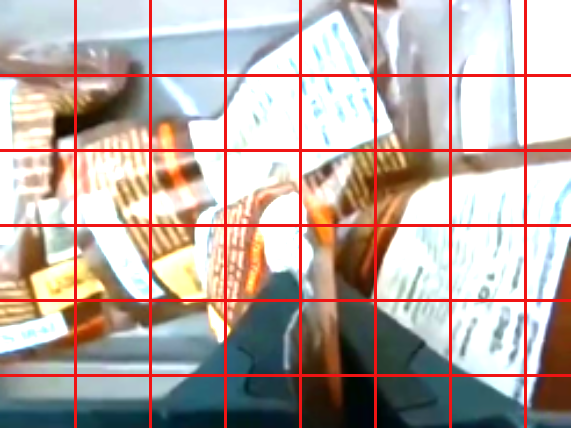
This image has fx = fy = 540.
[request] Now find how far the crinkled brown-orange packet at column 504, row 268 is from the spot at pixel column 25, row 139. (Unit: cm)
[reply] 14.3 centimeters
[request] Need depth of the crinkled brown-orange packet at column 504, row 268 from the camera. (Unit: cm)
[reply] 8.8 centimeters
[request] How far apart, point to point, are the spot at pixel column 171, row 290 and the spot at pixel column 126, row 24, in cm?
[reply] 9.9 centimeters
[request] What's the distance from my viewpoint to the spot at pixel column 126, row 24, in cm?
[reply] 19.2 centimeters
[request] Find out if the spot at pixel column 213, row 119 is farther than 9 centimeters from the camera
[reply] Yes
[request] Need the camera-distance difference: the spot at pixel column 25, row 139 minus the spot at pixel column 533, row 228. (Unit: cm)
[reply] 7.8 centimeters
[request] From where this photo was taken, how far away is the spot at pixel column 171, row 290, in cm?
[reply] 16.7 centimeters
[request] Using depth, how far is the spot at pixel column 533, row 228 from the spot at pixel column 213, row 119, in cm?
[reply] 10.2 centimeters
